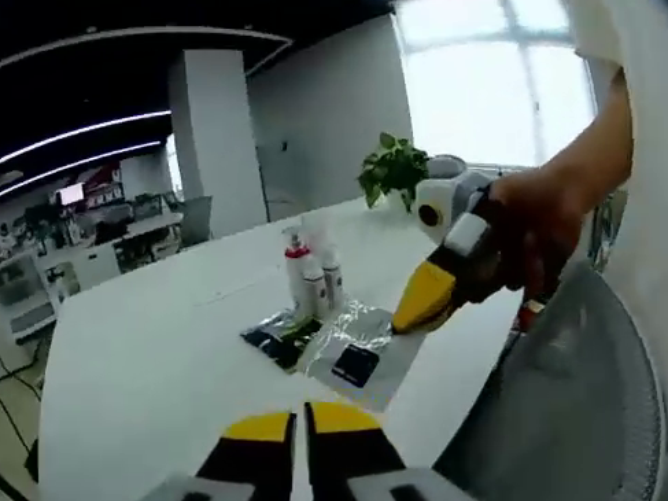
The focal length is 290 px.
Estimate depth: pixel x=310, y=148. No need to be exact. Reply in plain English.
Answer:
The camera is 3.3 m from pixel x=310, y=148.
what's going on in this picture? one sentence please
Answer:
in an office, someone's hand holds a yellow-tipped gripper over shiny packets on a white table, with some bottles and a leafy plant nearby.
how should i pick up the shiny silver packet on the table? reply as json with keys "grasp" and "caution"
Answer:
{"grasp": "pinch it gently by an edge and lift", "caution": "it lies flat and looks thin, so avoid crumpling it, and wait until the other gripper is clear of it"}
Say which is nearer to the lens: pixel x=327, y=155 or pixel x=272, y=181. Reply in plain English.
Answer:
That's pixel x=327, y=155.
In this image, which is closer: the white table @ x=154, y=352 or the potted plant @ x=392, y=166? Reply in plain English.
Answer:
Looks like the white table.
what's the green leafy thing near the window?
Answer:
a plant
